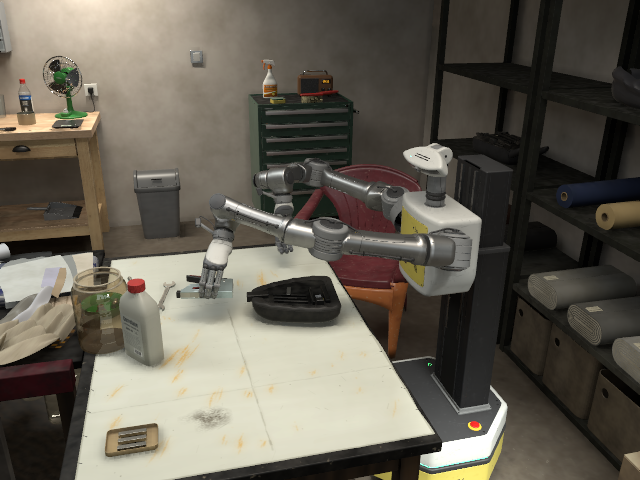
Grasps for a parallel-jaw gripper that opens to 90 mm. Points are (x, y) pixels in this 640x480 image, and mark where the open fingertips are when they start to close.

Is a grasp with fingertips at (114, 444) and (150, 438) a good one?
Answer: Yes

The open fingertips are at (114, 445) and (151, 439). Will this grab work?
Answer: Yes

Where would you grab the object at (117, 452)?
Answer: [[112, 446], [153, 438]]

